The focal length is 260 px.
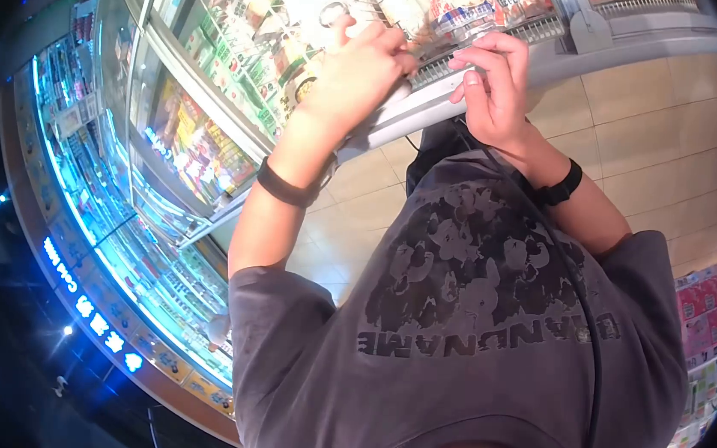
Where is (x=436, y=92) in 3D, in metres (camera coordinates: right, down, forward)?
(0.107, -0.182, 0.322)

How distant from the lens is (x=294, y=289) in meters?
0.303

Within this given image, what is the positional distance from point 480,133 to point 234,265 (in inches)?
13.26

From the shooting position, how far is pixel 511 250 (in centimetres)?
24.5

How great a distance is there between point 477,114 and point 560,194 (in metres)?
0.146

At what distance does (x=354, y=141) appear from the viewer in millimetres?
435

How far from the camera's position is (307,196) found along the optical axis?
302 millimetres

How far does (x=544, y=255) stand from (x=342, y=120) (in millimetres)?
250

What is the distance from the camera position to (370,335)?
0.732 feet

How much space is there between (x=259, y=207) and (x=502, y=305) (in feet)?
0.881

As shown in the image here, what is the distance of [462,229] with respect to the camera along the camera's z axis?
313 millimetres

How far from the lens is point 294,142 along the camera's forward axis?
0.870ft

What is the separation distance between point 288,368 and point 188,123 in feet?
4.716

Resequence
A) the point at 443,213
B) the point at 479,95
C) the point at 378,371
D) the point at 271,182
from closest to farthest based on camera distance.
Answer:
the point at 378,371
the point at 479,95
the point at 271,182
the point at 443,213

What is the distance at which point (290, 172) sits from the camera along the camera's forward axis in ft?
0.901

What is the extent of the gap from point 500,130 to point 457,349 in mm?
215

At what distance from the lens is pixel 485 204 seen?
0.355 metres

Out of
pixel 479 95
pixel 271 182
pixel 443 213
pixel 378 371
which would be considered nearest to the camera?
pixel 378 371

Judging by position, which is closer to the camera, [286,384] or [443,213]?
[286,384]

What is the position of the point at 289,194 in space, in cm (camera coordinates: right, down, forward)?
(-7.6, -3.2, 28.3)

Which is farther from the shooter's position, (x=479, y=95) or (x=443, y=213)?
(x=443, y=213)

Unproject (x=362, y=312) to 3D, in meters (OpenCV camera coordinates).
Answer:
(0.003, 0.086, 0.247)

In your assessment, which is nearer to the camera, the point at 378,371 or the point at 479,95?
the point at 378,371
